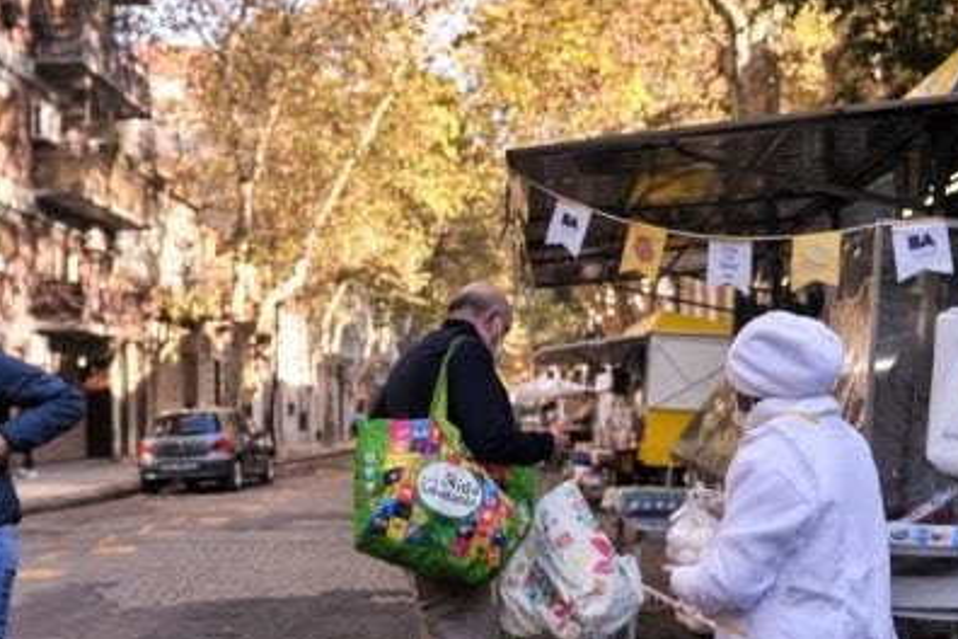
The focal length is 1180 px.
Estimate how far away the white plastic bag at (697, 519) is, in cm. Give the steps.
Endpoints: (703, 486), (683, 565)
Physical size ~ 24.7 cm
Size in pixels = sqrt((703 - 683)**2 + (565 - 486)**2) = 81 px
Distance from the camera = focal length * physical size / size in pixels = 1180 * 24.7 / 81 = 359.8 cm
